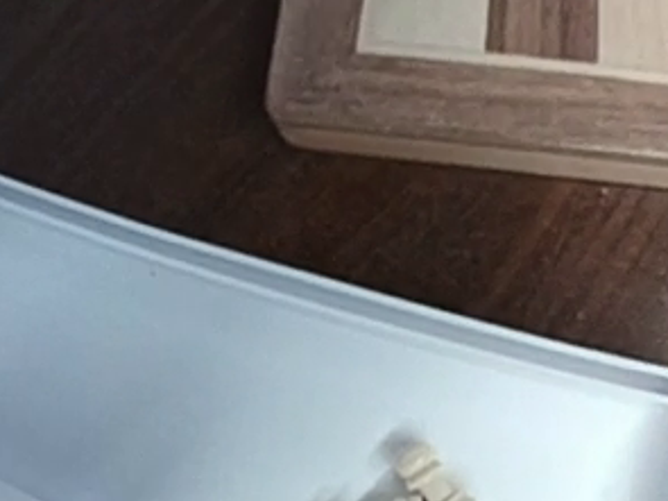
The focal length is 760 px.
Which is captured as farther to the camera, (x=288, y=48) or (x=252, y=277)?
(x=288, y=48)

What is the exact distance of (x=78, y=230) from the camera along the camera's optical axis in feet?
0.582

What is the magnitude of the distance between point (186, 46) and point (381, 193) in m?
0.075

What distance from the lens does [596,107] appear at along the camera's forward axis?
182 mm

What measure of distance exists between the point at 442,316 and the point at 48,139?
0.448 feet

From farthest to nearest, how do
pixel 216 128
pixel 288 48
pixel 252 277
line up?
pixel 216 128 → pixel 288 48 → pixel 252 277

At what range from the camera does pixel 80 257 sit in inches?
8.44

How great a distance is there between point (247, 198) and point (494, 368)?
0.083 meters

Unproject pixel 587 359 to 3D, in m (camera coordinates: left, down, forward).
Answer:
(-0.055, 0.024, 0.158)

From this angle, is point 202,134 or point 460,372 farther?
point 202,134

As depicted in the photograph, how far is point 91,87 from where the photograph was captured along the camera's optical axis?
0.740 feet

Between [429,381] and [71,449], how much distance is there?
0.338 feet

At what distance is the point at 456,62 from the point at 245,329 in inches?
3.55

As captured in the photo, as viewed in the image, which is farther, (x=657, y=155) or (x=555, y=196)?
(x=555, y=196)

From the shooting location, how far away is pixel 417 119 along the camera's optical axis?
0.614ft

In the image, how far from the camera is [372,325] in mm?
167

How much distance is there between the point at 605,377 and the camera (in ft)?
0.519

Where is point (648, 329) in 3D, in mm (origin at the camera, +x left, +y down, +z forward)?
(-86, 23, 197)

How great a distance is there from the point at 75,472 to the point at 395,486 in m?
0.090

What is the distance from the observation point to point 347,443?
19.8 cm

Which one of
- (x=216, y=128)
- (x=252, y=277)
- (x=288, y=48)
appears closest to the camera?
(x=252, y=277)

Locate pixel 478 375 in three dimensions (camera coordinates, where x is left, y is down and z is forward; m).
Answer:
(-0.038, 0.033, 0.197)

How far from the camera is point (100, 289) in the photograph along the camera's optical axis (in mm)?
212
